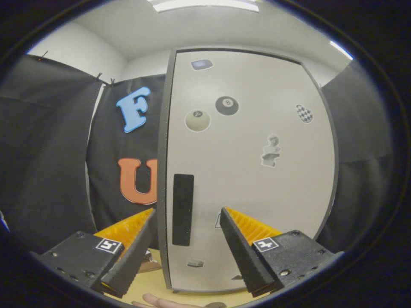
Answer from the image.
Which is nearer in depth, the shoe cabinet at column 249, row 171 or the small square black-and-white marker at column 109, row 245?
=> The small square black-and-white marker, it seems.
Determine whether the cue ball at column 197, row 119 is narrower than 4 inches. Answer yes or no.
=> yes
The cue ball at column 197, row 119 is how far from the camera? (Unit: inches)
=> Roughly 9 inches.
How far from the shoe cabinet at column 249, row 171 is the small square black-and-white marker at column 109, row 245? (Unit: inches)
=> The distance is about 9 inches.
